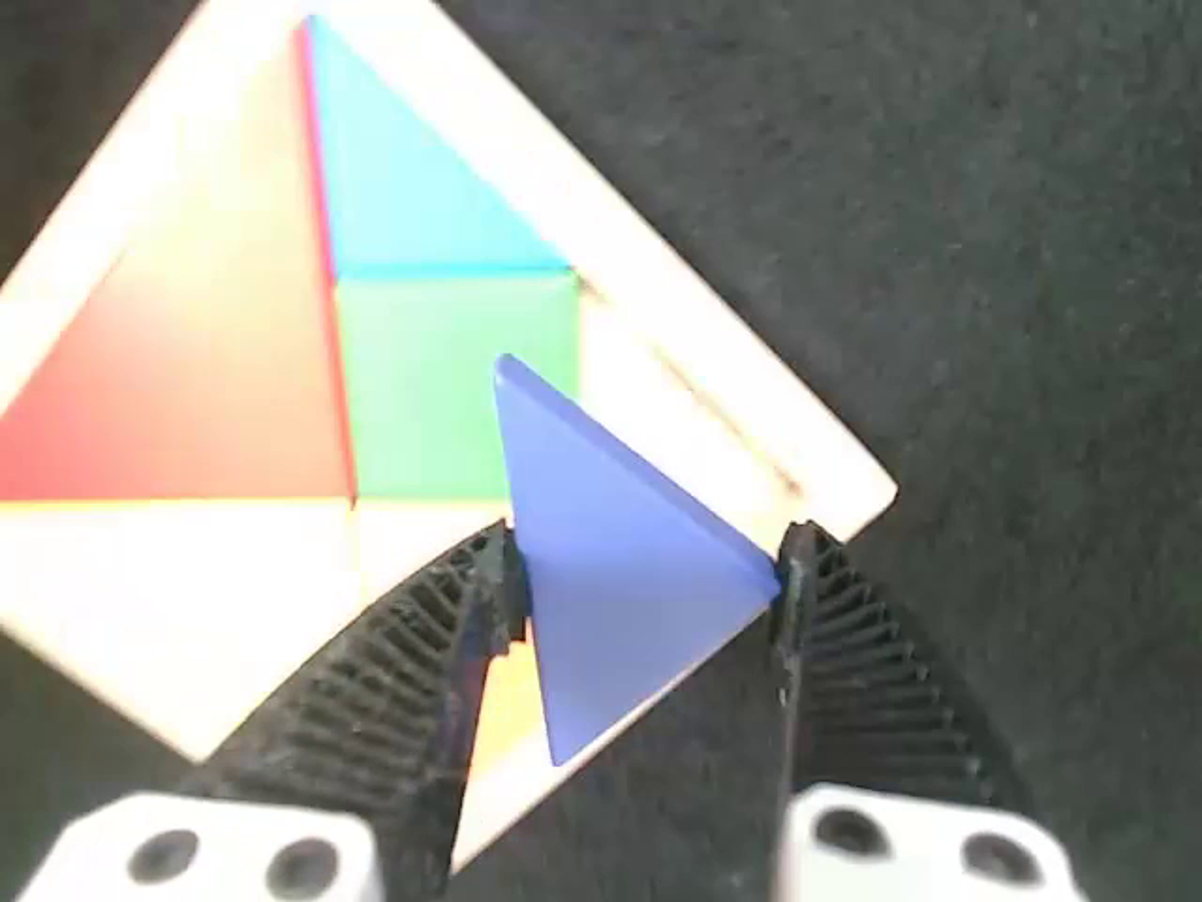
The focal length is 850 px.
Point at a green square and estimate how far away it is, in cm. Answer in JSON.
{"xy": [442, 376], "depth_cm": 13.9}
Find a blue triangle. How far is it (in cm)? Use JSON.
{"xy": [611, 536], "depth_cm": 12.0}
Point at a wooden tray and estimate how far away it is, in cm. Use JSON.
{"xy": [827, 480], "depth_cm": 14.3}
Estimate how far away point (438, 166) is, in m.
0.128
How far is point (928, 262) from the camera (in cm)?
13.5
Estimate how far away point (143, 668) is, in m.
0.158
